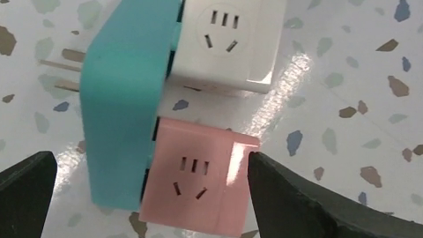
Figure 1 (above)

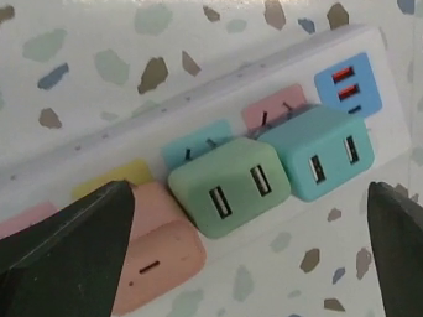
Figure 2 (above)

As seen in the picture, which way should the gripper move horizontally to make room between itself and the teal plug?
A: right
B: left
B
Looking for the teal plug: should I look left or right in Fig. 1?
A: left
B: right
A
